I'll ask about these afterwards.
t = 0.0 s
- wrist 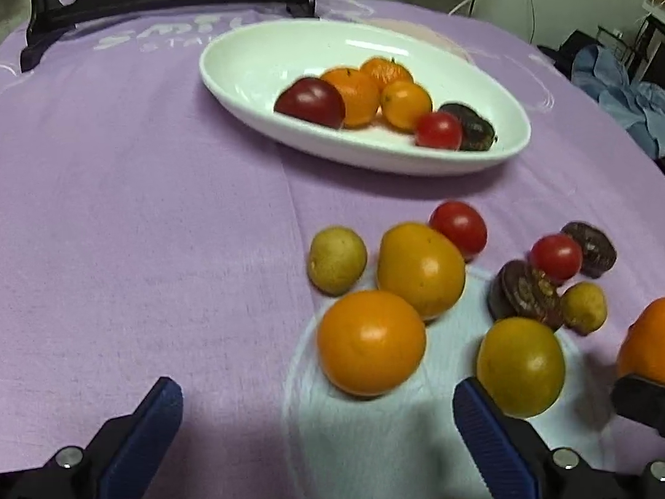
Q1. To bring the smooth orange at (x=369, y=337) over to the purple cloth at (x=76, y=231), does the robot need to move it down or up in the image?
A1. up

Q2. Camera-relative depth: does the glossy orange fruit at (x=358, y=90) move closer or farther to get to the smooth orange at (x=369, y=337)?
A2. closer

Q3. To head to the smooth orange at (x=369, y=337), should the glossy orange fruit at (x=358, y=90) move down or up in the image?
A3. down

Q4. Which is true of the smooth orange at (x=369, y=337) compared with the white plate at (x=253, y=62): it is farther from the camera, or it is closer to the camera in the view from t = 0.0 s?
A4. closer

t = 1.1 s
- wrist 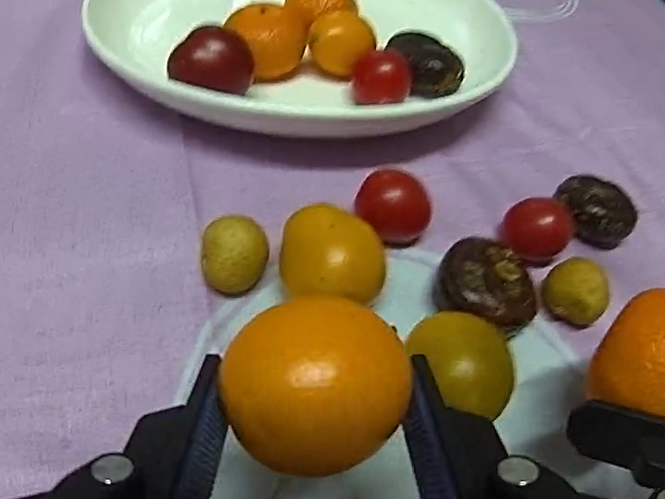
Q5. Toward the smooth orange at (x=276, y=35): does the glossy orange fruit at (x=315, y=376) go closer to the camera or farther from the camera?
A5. farther

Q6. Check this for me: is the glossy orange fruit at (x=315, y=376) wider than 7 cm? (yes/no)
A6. no

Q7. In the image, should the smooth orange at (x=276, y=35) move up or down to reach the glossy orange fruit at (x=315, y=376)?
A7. down

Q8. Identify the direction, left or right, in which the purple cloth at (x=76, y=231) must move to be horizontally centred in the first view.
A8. right

